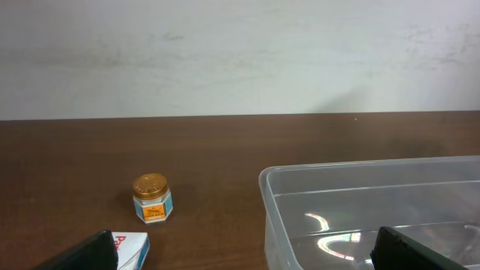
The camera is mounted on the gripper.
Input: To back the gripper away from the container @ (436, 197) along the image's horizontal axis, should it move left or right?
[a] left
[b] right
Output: [a]
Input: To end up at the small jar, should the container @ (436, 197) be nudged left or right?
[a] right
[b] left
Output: [b]
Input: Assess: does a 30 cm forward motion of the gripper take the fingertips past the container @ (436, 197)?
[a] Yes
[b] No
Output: [a]
